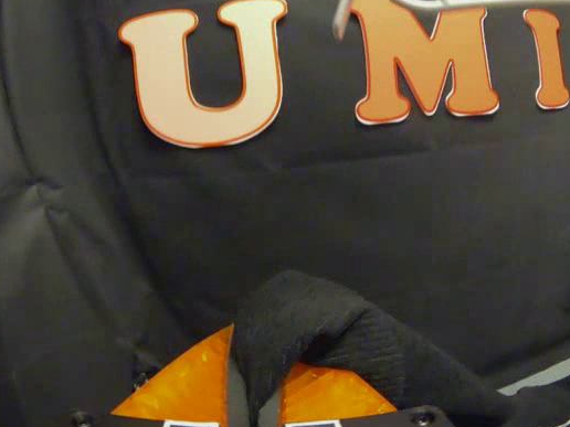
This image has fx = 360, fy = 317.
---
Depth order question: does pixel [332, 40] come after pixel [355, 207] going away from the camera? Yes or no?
No

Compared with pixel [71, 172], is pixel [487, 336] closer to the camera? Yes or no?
No

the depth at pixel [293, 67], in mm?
Somewhere near 617 mm.

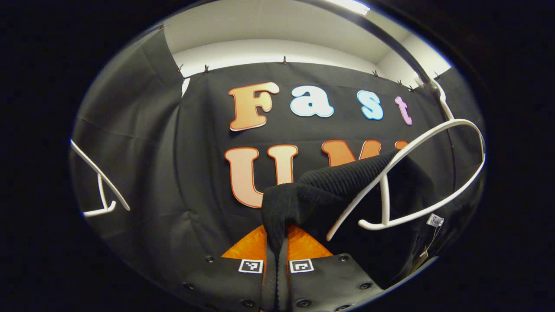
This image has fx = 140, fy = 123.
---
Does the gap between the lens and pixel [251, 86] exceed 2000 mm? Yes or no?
No

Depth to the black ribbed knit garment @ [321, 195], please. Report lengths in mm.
Maybe 120 mm.

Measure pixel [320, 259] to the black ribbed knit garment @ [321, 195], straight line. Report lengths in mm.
I'd say 68 mm.

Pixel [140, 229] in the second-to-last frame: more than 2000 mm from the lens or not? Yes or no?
No

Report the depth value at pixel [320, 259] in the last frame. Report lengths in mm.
About 64 mm from the camera.

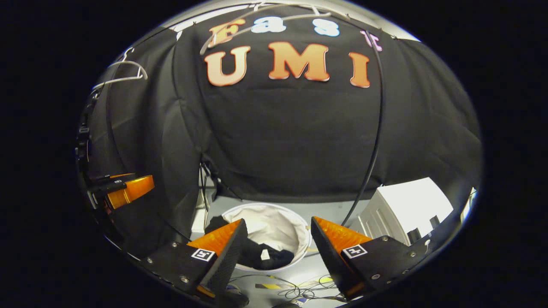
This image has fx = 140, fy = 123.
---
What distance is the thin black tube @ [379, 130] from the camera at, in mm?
It's 367 mm away.

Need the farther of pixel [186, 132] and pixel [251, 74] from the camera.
That's pixel [186, 132].

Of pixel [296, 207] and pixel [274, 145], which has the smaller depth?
The closer one is pixel [274, 145].

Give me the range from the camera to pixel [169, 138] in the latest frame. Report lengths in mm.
Depth: 735 mm.

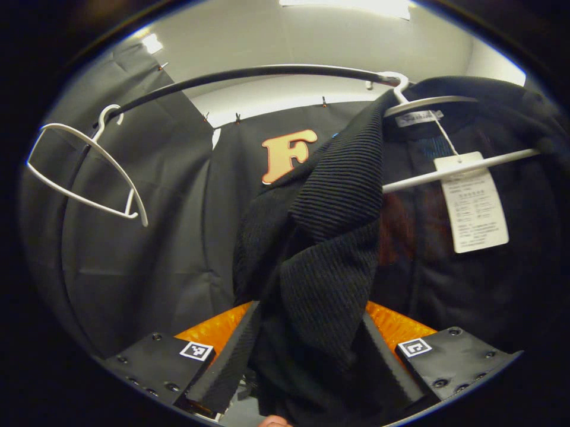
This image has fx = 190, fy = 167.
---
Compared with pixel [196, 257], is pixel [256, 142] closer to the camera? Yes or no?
No

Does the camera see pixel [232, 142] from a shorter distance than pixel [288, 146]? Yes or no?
No

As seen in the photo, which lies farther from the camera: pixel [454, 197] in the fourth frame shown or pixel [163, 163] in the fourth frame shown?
pixel [163, 163] in the fourth frame shown

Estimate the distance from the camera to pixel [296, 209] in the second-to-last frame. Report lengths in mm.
It's roughly 1098 mm from the lens.

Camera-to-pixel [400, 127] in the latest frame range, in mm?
I'd estimate 144 mm.

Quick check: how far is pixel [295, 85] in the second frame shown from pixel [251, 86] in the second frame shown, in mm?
Around 260 mm.

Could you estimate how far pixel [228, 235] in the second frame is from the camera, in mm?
I'd say 610 mm.

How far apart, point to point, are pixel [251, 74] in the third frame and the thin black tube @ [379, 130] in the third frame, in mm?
Estimated: 788 mm.

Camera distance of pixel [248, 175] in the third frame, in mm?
The camera is 1097 mm from pixel [248, 175] in the third frame.

